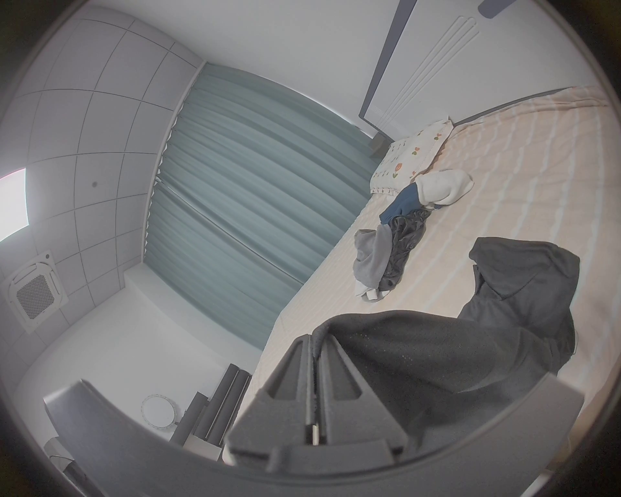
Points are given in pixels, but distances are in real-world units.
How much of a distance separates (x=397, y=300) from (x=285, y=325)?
1069 mm

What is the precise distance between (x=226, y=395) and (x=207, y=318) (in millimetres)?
1263

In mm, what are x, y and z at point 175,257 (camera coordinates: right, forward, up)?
(-2080, 2155, -135)

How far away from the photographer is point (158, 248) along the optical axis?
2.153m

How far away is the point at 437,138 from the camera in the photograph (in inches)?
21.68

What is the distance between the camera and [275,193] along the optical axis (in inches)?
65.99

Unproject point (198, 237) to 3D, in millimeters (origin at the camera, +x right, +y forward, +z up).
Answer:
(-1487, 1976, 145)

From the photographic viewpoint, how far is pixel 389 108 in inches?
28.73

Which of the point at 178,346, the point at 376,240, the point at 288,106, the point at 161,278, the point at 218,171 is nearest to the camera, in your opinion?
the point at 376,240

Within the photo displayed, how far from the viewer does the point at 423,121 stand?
626 mm

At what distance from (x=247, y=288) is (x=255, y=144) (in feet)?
5.759

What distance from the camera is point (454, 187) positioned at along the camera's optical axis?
34.8 cm

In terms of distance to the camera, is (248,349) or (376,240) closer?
(376,240)

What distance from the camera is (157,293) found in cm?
216.6

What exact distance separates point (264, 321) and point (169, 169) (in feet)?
8.317

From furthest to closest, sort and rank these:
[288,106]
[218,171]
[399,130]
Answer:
[218,171] → [288,106] → [399,130]

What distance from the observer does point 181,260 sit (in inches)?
84.97

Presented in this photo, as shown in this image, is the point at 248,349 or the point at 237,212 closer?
the point at 237,212

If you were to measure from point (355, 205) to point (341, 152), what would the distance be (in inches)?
21.47

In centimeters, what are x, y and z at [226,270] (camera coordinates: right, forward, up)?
(-110.9, 209.2, -28.6)

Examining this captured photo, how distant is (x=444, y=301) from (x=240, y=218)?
193.3 centimetres

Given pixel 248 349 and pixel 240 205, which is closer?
pixel 240 205

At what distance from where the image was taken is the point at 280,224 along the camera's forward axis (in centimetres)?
178.7
